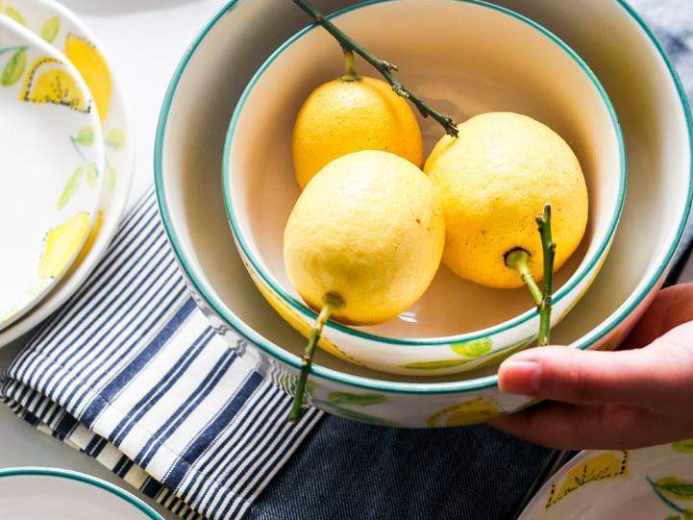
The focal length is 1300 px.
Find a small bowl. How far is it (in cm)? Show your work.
Pixel: (456, 86)
Opposite edges: (265, 297), (568, 49)
Apparent size = √((568 − 265)² + (297 − 49)²) = 392 px
Real size ≈ 15.6 cm
Distance from the camera = focal length × real size / apparent size = 1300 × 15.6 / 392 = 51.7 cm
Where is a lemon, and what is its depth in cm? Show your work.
Pixel: (506, 196)
Opposite edges: (504, 286), (507, 113)
Apparent size = √((507 − 504)² + (286 − 113)²) = 173 px
Real size ≈ 6.3 cm
Distance from the camera = focal length × real size / apparent size = 1300 × 6.3 / 173 = 47.3 cm
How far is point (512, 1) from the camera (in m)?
0.54
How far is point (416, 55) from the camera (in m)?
0.55
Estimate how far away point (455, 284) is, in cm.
52.1
